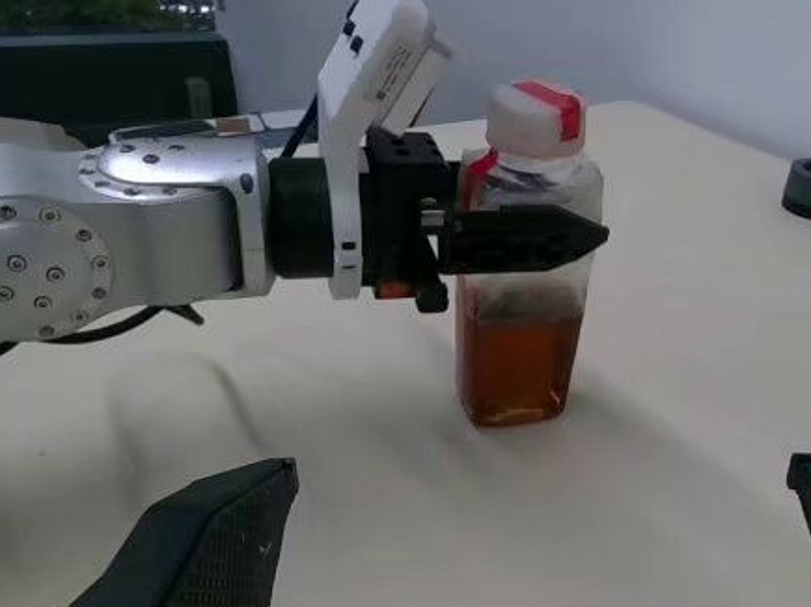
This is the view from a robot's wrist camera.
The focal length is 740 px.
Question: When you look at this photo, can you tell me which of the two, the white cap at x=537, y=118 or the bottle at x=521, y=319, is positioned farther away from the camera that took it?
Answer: the bottle

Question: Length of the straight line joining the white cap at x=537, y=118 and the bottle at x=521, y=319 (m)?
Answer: around 0.085 m

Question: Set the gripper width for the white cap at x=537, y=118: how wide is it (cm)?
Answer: around 3.6 cm

